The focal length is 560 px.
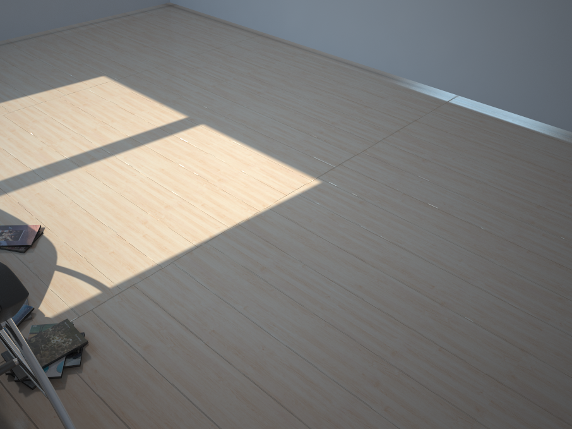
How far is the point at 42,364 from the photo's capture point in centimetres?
238

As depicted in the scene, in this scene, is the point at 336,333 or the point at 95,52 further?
the point at 95,52

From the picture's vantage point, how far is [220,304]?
9.18 feet

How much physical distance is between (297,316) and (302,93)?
8.88ft

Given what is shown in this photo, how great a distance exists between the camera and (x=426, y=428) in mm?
2274

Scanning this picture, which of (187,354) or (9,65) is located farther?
(9,65)

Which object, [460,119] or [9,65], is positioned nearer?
[460,119]

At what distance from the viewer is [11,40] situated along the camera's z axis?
5783mm

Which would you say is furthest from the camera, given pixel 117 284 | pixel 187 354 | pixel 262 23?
pixel 262 23

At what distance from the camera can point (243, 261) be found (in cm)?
307

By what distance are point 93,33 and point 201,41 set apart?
1232 mm

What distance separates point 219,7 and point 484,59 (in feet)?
10.7

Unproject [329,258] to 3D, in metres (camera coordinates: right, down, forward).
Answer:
(0.24, 0.25, 3.12)

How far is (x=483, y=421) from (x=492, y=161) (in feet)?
7.41

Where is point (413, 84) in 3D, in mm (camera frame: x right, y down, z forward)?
(1179, -1200, 5183)

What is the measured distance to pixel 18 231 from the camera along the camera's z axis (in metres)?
3.17

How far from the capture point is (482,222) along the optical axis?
3455mm

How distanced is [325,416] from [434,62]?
361 centimetres

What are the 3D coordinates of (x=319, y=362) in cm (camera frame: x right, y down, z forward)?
(15, 66, 252)

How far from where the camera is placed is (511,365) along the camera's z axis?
2.55 m

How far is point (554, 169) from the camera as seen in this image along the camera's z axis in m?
4.01

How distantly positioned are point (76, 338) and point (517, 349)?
6.64ft

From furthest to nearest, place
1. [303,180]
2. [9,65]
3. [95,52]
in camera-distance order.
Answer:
[95,52]
[9,65]
[303,180]
